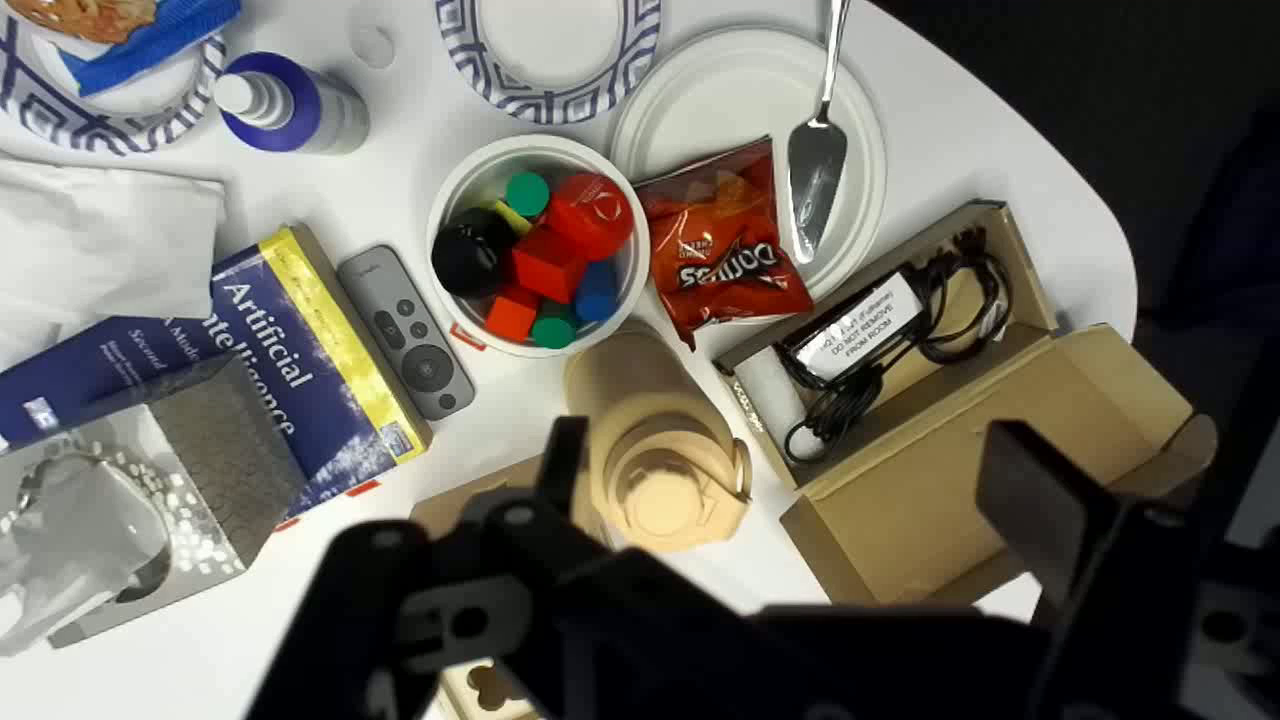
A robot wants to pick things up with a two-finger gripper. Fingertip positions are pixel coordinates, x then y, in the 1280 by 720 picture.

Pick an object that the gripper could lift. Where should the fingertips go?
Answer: [[239, 146], [285, 50]]

